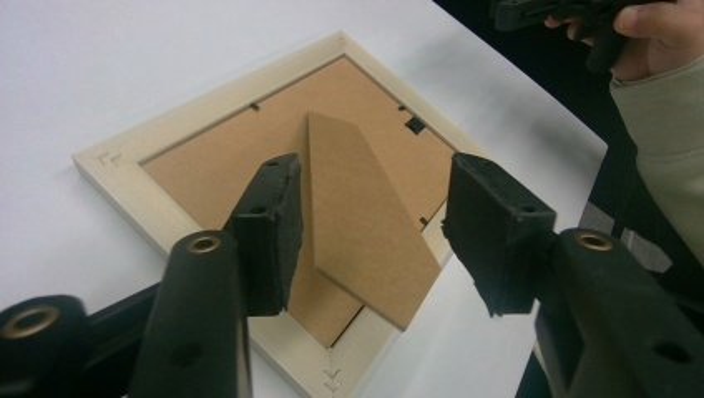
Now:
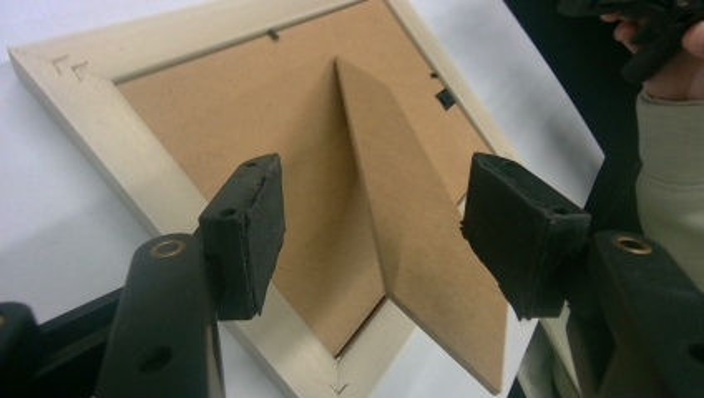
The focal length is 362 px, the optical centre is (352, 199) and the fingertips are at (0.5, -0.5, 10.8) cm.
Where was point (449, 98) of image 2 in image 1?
[418, 124]
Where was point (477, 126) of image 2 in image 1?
[449, 143]
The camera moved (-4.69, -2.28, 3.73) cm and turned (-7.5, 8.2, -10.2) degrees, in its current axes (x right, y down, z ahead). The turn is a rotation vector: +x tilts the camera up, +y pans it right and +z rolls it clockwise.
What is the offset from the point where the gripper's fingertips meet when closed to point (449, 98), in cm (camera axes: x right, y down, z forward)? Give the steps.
Same point in image 1: (418, 124)
Lens distortion: small
Corrected for the turn = (418, 124) rotated by (7.5, -8.2, 10.2) degrees = (384, 84)
Parallax in x = 384 − 449 = -65 px
Pixels from centre = 384 − 352 = 32 px
Depth = (focal length × move right − pixels from centre × move ahead) / parallax = (362 × (-4.69) − 32 × 3.73) / (-65) = (-1697.78 − 119.36) / (-65) = -1817.14 / (-65) = 28.0 cm
Right of the camera = (x − centre x) × depth / focal length = (449 − 352) × 28.0 / 362 = 7.5 cm
Down from the camera = (y − centre y) × depth / focal length = (98 − 199) × 28.0 / 362 = -7.8 cm
From the fingertips = (right, down, depth) − fingertips = (7.5, -7.8, 28.0) − (0.5, -0.5, 10.8) = (7.0, -7.3, 17.2) cm
Would the fingertips close on that exact spot? no
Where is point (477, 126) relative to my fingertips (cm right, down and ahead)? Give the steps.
Same point in image 1: (449, 143)
Lens distortion: small
Corrected for the turn = (449, 143) rotated by (7.5, -8.2, 10.2) degrees = (410, 109)
Parallax in x = 410 − 477 = -67 px
Pixels from centre = 410 − 352 = 58 px
Depth = (focal length × move right − pixels from centre × move ahead) / parallax = (362 × (-4.69) − 58 × 3.73) / (-67) = (-1697.78 − 216.34) / (-67) = -1914.12 / (-67) = 28.6 cm
Right of the camera = (x − centre x) × depth / focal length = (477 − 352) × 28.6 / 362 = 9.9 cm
Down from the camera = (y − centre y) × depth / focal length = (126 − 199) × 28.6 / 362 = -5.8 cm
From the fingertips = (right, down, depth) − fingertips = (9.9, -5.8, 28.6) − (0.5, -0.5, 10.8) = (9.4, -5.3, 17.8) cm
Would the fingertips close on that exact spot? no
